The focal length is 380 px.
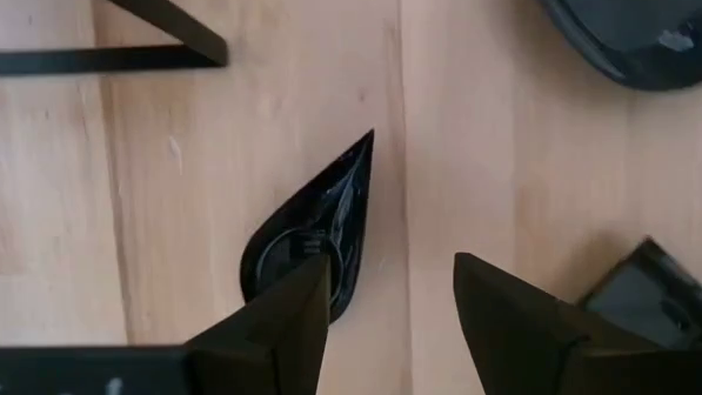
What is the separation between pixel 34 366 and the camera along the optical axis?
0.114 feet

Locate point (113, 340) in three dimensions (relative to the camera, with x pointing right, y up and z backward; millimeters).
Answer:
(-116, -70, -185)

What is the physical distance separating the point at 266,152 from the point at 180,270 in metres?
0.070

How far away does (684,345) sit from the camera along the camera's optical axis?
0.151 meters

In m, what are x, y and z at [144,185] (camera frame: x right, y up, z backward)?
(-0.096, 0.006, -0.178)

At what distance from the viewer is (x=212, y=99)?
0.568 feet

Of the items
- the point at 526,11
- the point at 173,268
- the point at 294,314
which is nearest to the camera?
the point at 294,314

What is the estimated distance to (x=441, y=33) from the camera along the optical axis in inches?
6.43

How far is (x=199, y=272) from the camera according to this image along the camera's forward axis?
0.179 metres

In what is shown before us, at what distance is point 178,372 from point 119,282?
0.178 m

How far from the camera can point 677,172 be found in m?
0.159

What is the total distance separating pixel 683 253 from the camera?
16.0 cm

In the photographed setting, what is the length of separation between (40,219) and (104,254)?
35mm

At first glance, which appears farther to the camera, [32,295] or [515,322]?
[32,295]

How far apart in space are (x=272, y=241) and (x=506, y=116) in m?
0.114

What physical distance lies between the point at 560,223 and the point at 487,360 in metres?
0.105

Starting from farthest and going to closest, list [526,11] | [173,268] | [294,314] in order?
[173,268], [526,11], [294,314]

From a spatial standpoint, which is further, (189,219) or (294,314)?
(189,219)

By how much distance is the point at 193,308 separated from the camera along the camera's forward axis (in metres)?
0.181

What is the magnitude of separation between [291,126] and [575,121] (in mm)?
124

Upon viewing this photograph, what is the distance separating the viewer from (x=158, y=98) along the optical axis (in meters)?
0.175

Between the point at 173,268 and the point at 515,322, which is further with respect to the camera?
the point at 173,268

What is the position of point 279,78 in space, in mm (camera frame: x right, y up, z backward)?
(-32, 53, -170)
